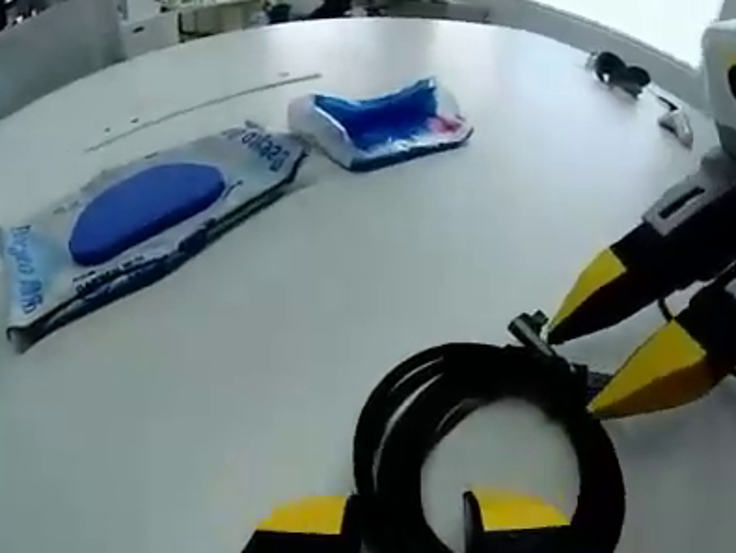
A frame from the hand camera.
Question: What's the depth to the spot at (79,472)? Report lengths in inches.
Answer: 4.4 in

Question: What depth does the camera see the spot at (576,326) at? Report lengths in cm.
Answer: 15.3 cm

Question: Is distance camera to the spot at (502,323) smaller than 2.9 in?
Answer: no

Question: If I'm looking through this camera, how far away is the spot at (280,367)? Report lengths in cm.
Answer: 15.6 cm

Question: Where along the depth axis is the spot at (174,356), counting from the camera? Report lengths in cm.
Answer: 15.6 cm

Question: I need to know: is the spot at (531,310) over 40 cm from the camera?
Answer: no

